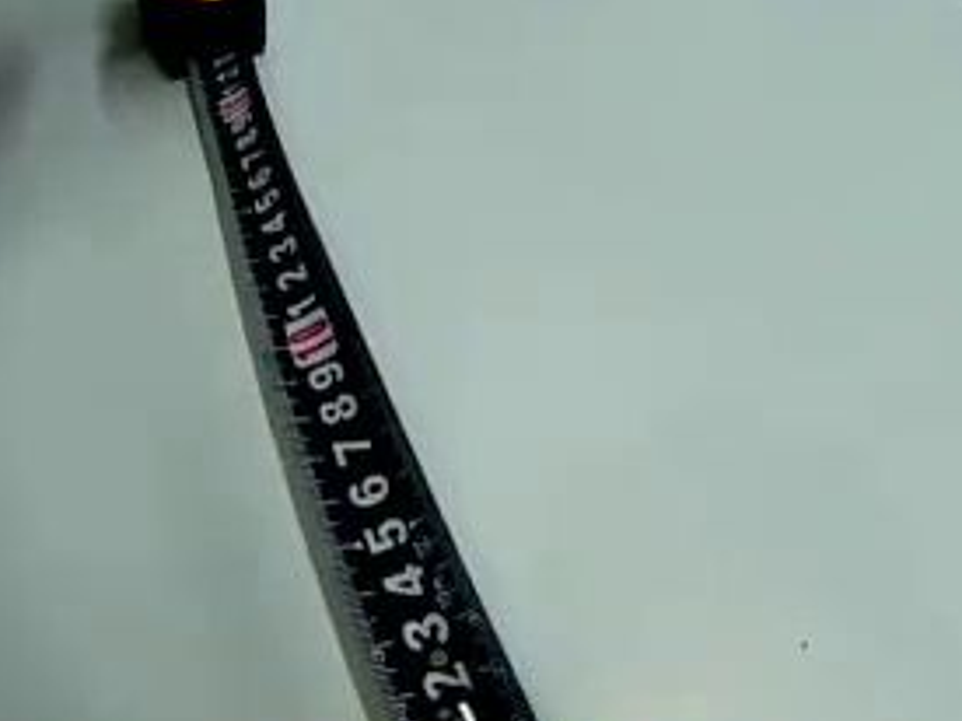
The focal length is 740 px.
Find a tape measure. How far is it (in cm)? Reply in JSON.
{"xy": [439, 687], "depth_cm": 11.9}
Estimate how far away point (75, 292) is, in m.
0.18
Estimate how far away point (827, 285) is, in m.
0.18
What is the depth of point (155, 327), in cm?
17.2
